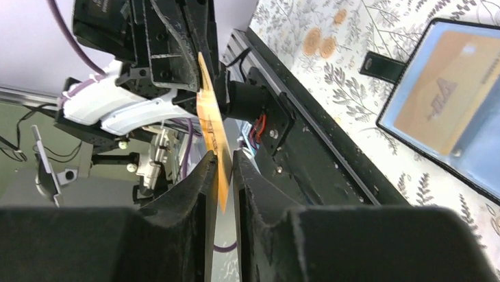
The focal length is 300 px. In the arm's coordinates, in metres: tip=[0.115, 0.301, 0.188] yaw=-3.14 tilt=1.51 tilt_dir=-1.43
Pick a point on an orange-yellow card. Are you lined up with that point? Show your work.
Orange-yellow card: pixel (206, 105)
Going straight down, the gripper lands at: (463, 196)
Error right in the image ≈ -0.010 m
Error up in the image ≈ 0.035 m
Image right, in the arm's axes = (cos(yaw), sin(yaw)) = (cos(-3.14), sin(-3.14)) = (-1.000, -0.002)
Image up, in the arm's axes = (-sin(yaw), cos(yaw)) = (0.002, -1.000)
Move = error right · image right + error up · image up = -0.010 · (-1.000, -0.002) + 0.035 · (0.002, -1.000) = (0.010, -0.035) m
Goal = tip + move = (0.115, 0.301) + (0.010, -0.035) = (0.125, 0.266) m
Distance to move = √(0.010² + (-0.035)²) = 0.036 m
Lined up (within 0.02 m)? 0.036 ≥ 0.02, so no
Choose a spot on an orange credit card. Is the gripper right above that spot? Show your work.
Orange credit card: pixel (468, 59)
Going straight down, the gripper lands at: (463, 196)
Error right in the image ≈ 0.046 m
Error up in the image ≈ 0.086 m
Image right, in the arm's axes = (cos(yaw), sin(yaw)) = (cos(-3.14), sin(-3.14)) = (-1.000, -0.002)
Image up, in the arm's axes = (-sin(yaw), cos(yaw)) = (0.002, -1.000)
Move = error right · image right + error up · image up = 0.046 · (-1.000, -0.002) + 0.086 · (0.002, -1.000) = (-0.046, -0.086) m
Goal = tip + move = (0.115, 0.301) + (-0.046, -0.086) = (0.069, 0.215) m
Distance to move = √((-0.046)² + (-0.086)²) = 0.098 m
Lined up (within 0.02 m)? 0.098 ≥ 0.02, so no
